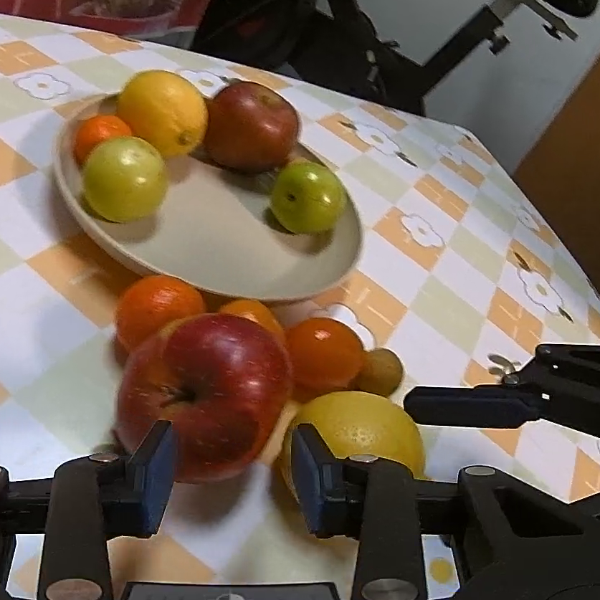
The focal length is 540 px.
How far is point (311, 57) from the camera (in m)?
1.310
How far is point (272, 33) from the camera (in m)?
1.295
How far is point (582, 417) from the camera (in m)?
0.185
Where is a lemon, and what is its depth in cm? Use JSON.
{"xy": [164, 110], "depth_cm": 30.6}
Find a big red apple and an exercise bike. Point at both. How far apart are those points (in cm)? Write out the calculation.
Big red apple: at (216, 375), depth ≈ 17.9 cm
Exercise bike: at (264, 19), depth ≈ 128.3 cm
Offset across the image ≈ 79.8 cm
Depth offset = 128.3 - 17.9 = 110.4 cm
Total distance = sqrt(offset across the image^2 + depth offset^2) = sqrt(79.8^2 + 110.4^2) = 136.2 cm
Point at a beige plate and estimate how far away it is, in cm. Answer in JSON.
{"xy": [212, 236], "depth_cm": 31.1}
